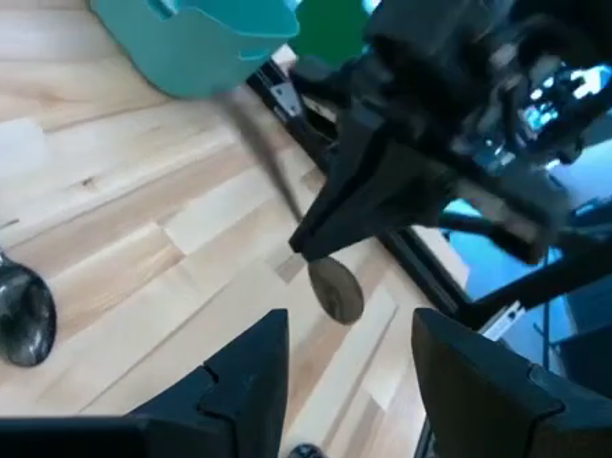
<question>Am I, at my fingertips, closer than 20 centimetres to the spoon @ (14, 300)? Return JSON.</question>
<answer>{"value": false}</answer>
